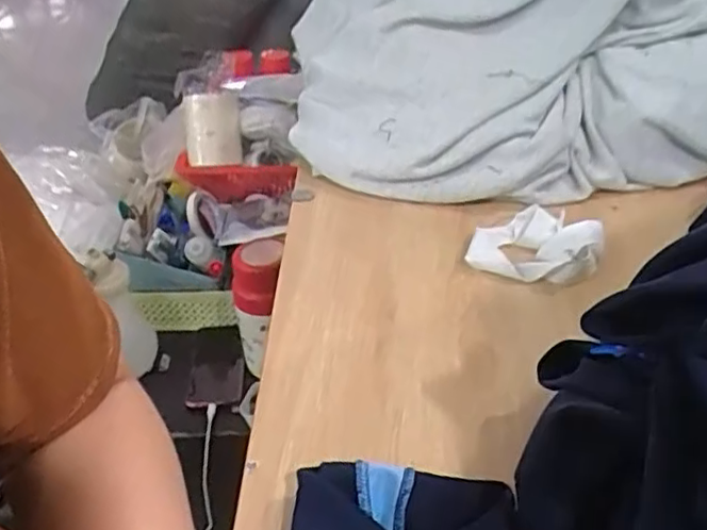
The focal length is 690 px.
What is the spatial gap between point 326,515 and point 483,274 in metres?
0.286

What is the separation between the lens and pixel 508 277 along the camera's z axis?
2.001 feet

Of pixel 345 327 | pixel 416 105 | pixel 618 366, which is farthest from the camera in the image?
pixel 416 105

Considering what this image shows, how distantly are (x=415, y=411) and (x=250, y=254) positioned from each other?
20.43 inches

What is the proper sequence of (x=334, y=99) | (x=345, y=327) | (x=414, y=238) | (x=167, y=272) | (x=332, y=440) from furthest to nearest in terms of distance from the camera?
(x=167, y=272), (x=334, y=99), (x=414, y=238), (x=345, y=327), (x=332, y=440)

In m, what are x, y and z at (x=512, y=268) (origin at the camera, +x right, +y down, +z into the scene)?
(0.142, 0.003, 0.613)

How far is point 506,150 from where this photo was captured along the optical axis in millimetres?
685

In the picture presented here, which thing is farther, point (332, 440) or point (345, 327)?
point (345, 327)

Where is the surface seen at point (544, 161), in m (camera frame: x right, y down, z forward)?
(0.191, -0.104, 0.687)

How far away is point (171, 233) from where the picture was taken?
3.664 ft

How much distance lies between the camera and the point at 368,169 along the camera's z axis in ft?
2.430

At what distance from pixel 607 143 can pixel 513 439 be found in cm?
37.9

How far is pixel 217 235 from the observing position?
3.762ft

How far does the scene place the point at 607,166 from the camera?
0.703 m

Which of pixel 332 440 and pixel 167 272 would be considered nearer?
pixel 332 440

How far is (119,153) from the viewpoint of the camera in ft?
5.983

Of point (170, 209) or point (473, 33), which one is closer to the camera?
point (473, 33)

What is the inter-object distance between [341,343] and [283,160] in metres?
0.732

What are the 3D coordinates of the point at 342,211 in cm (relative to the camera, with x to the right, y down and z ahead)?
(-1.1, -5.5, 70.4)

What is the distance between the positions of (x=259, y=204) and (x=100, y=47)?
4.459ft

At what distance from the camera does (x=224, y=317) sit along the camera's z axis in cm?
107.3

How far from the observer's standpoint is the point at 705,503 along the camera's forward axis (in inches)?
11.15

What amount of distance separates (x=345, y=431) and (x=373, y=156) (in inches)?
13.49
